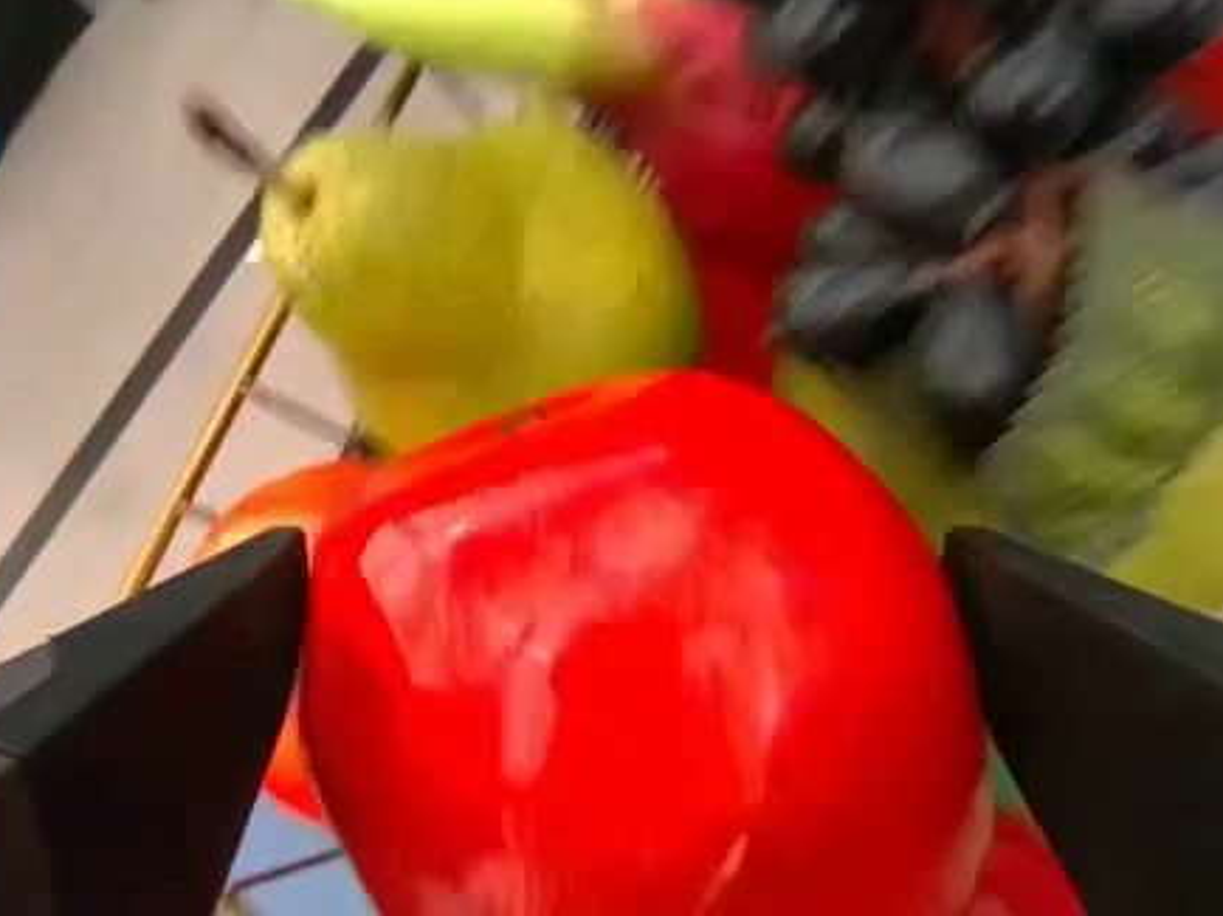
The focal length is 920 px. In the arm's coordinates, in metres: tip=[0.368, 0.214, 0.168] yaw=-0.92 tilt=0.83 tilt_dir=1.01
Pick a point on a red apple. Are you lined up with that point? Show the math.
Red apple: pixel (649, 649)
Where the gripper would land if it went straight down: (638, 576)
Gap right in the image ≈ 0.007 m
Gap up in the image ≈ -0.012 m
Image right, in the arm's axes = (cos(yaw), sin(yaw)) = (cos(-0.92), sin(-0.92)) = (0.606, -0.796)
Image up, in the arm's axes = (-sin(yaw), cos(yaw)) = (0.796, 0.606)
Move = gap right × image right + gap up × image up = 0.007 × (0.606, -0.796) + (-0.012) × (0.796, 0.606) = (-0.005, -0.013) m
New position = tip + move = (0.368, 0.214) + (-0.005, -0.013) = (0.363, 0.201) m
Distance to move = √((-0.005)² + (-0.013)²) = 0.014 m
Lined up (within 0.02 m)? 0.014 < 0.02, so yes
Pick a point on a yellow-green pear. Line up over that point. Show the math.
Yellow-green pear: pixel (463, 260)
Where the gripper would land if it went straight down: (638, 576)
Gap right in the image ≈ -0.025 m
Gap up in the image ≈ 0.052 m
Image right, in the arm's axes = (cos(yaw), sin(yaw)) = (cos(-0.92), sin(-0.92)) = (0.606, -0.796)
Image up, in the arm's axes = (-sin(yaw), cos(yaw)) = (0.796, 0.606)
Move = gap right × image right + gap up × image up = -0.025 × (0.606, -0.796) + 0.052 × (0.796, 0.606) = (0.026, 0.051) m
New position = tip + move = (0.368, 0.214) + (0.026, 0.051) = (0.394, 0.265) m
Distance to move = √(0.026² + 0.051²) = 0.057 m
Lined up already (within 0.02 m)? 0.057 ≥ 0.02, so no
